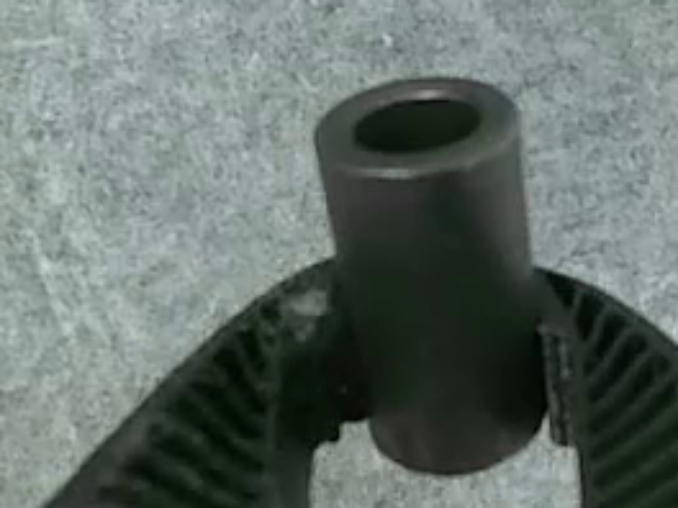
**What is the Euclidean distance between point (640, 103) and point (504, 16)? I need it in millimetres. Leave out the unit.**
41

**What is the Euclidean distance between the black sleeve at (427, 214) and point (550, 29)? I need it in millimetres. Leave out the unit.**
168

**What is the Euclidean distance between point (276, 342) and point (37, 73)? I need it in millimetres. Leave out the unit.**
149

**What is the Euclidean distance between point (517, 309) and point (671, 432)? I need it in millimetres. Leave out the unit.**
24

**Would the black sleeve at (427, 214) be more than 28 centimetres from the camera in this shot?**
No.

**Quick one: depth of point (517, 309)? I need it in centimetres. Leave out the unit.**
12

